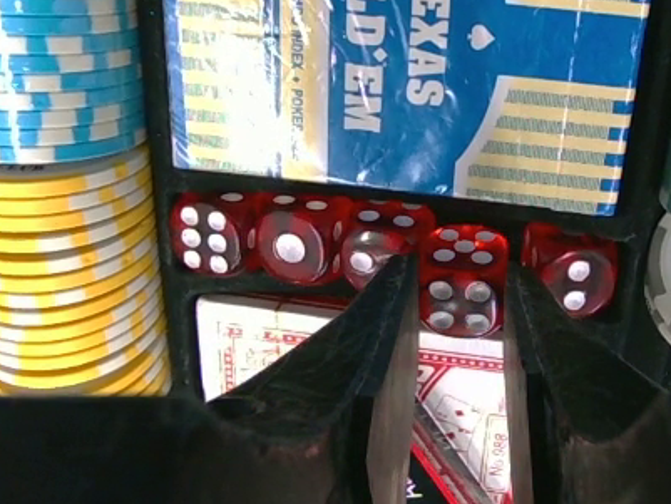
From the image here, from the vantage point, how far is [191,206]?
0.16 m

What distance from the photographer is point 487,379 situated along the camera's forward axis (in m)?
0.16

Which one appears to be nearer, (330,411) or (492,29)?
(330,411)

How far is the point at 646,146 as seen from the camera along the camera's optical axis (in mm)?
130

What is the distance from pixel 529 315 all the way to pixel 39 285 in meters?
0.10

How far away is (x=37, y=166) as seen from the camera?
14.7 centimetres

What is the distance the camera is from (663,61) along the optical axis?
12.3 cm

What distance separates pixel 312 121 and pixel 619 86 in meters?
0.06

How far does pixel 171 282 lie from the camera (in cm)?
17.2

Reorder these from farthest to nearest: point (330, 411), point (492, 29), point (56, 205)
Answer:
point (56, 205) → point (492, 29) → point (330, 411)

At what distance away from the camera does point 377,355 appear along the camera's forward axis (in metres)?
0.10

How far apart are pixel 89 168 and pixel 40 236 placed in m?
0.02

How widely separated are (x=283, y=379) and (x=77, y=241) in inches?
3.09

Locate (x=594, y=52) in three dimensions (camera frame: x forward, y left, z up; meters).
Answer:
(0.123, -0.047, 0.036)

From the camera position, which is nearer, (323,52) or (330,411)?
(330,411)

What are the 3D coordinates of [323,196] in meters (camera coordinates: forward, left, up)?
(0.158, 0.002, 0.012)

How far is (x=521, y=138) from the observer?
0.439 ft

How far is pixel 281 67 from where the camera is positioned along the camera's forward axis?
14.0 centimetres

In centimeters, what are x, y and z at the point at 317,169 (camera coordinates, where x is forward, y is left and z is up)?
(14.7, 0.3, 1.7)

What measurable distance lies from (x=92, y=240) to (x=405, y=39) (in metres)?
0.07

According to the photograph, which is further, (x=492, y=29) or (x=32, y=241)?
(x=32, y=241)

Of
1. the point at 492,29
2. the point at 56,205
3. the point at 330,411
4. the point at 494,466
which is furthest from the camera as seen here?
the point at 494,466

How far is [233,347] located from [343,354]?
0.08 m
